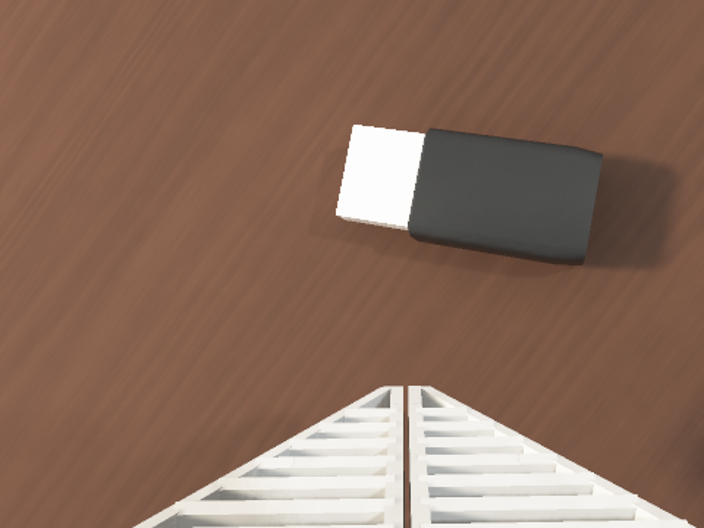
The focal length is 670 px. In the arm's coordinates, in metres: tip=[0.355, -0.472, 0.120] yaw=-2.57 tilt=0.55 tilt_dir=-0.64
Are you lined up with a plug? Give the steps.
Plug: pixel (474, 191)
Spot straight below the gripper: (446, 395)
Error right in the picture ~ 0.010 m
Error up in the picture ~ 0.046 m
Picture right, in the arm's axes = (cos(yaw), sin(yaw)) = (cos(-2.57), sin(-2.57)) = (-0.841, -0.541)
Picture up, in the arm's axes = (-sin(yaw), cos(yaw)) = (0.541, -0.841)
Move = error right * picture right + error up * picture up = 0.010 * (-0.841, -0.541) + 0.046 * (0.541, -0.841) = (0.016, -0.044) m
Goal = tip + move = (0.355, -0.472) + (0.016, -0.044) = (0.371, -0.516) m
Distance to move = sqrt(0.016**2 + (-0.044)**2) = 0.047 m
Lined up (within 0.02 m)? 0.047 >= 0.02, so no
